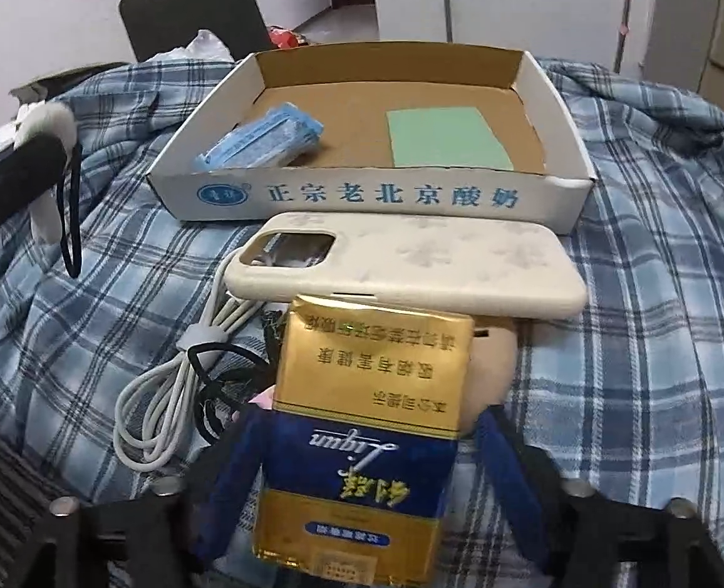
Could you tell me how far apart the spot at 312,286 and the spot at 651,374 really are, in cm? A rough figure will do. 15
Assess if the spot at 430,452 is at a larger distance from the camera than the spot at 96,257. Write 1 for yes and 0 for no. 0
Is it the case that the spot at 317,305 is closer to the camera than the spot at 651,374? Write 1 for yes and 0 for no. 1
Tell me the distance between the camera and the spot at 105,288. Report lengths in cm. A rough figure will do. 21
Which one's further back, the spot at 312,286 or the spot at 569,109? spot at 569,109
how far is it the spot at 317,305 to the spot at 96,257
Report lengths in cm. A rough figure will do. 21
